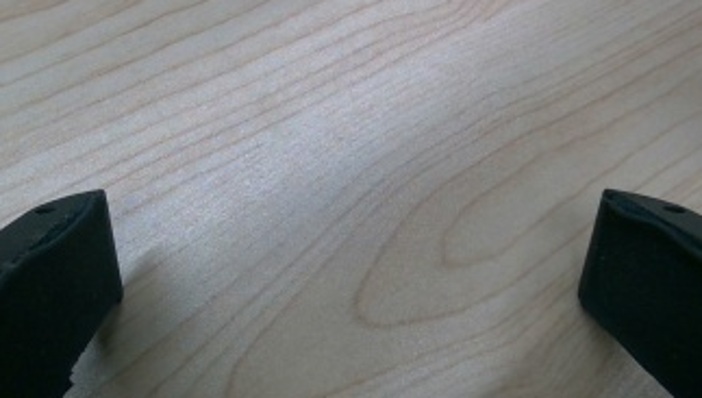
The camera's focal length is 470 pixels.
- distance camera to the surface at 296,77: 4.6 in.
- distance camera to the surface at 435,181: 4.2 in.
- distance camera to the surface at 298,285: 3.8 in.
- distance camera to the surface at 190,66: 4.5 in.
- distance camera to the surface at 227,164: 4.2 in.
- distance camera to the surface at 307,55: 4.7 in.
